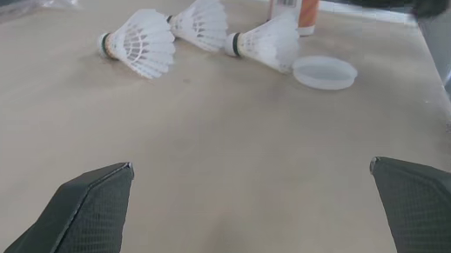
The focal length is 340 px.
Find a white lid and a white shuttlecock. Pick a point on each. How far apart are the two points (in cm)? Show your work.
White lid: at (319, 72), depth: about 35.9 cm
White shuttlecock: at (142, 44), depth: about 31.1 cm
Offset in the image plane: about 17.4 cm
Depth offset = 35.9 - 31.1 = 4.8 cm
Straight-line distance = sqrt(offset in the image plane^2 + depth offset^2) = sqrt(17.4^2 + 4.8^2) = 18.0 cm
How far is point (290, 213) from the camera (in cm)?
19.8
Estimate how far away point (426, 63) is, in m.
0.450
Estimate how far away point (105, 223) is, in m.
0.077
